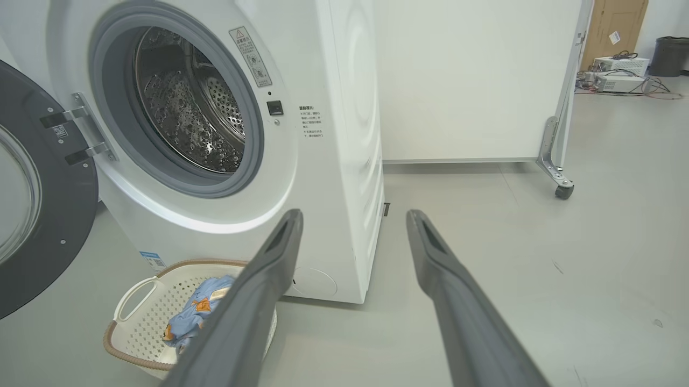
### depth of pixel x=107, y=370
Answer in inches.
approx. 21.1 in

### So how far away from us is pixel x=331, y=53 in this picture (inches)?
approx. 13.4 in

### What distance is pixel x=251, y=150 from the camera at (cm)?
approx. 42.8 cm

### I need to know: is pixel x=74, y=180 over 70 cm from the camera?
no

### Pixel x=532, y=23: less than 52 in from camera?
yes

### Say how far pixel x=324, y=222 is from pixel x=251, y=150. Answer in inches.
approx. 6.7 in

